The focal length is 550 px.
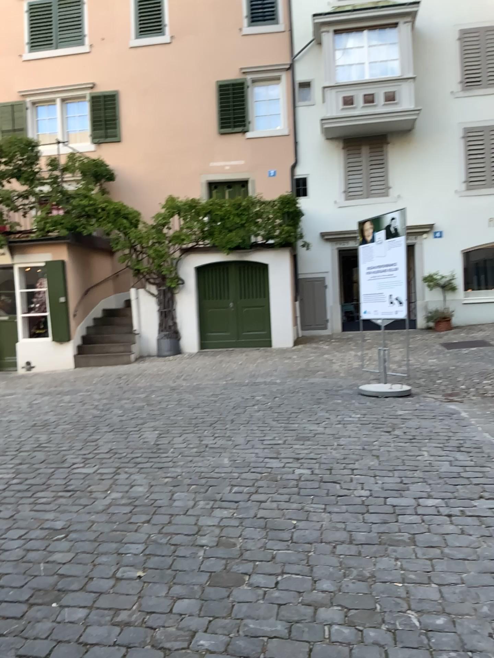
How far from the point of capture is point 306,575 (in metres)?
2.56

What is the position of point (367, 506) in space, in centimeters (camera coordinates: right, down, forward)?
(74, 113, 334)

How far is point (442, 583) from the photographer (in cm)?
246

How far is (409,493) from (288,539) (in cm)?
100

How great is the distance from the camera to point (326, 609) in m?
2.29

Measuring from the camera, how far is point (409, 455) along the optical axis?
4242 mm

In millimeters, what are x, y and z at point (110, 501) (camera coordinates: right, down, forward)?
(-883, 1172, 3574)

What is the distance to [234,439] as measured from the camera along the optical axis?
4.92 meters

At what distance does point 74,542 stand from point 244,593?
1089mm

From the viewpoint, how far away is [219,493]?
11.9 ft

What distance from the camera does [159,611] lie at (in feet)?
7.66

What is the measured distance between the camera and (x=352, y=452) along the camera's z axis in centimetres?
438

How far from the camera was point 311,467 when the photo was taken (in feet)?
13.3

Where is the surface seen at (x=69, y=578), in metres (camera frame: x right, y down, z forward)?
(-0.85, 1.23, 2.62)
